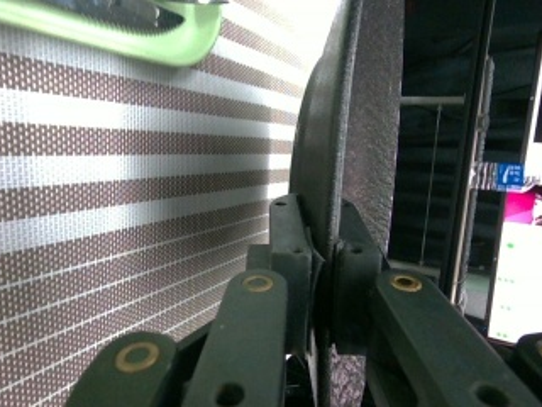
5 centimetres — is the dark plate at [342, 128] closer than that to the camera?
No.
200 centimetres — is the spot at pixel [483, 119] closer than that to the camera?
Yes.
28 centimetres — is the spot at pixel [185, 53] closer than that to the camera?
Yes.
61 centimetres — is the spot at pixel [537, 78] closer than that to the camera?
No.
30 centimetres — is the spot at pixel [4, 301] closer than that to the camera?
Yes.
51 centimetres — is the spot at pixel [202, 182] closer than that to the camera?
Yes.
